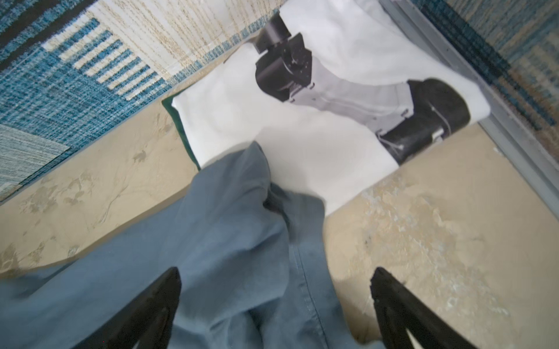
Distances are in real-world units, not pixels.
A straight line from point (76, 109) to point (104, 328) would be 37.0 centimeters long.
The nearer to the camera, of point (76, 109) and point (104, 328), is point (104, 328).
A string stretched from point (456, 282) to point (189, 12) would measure 40.0 centimeters.
